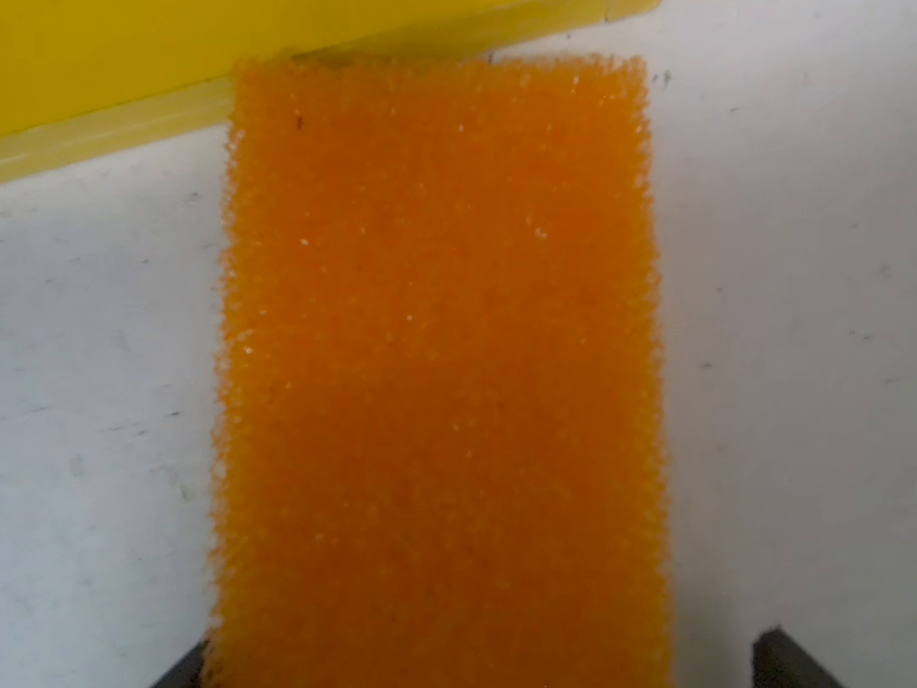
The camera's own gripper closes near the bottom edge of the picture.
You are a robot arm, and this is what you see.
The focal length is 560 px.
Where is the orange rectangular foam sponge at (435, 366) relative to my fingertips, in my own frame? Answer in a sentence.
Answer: To land the fingertips on the orange rectangular foam sponge at (435, 366), translate the gripper 0in left, 2in up and 1in forward.
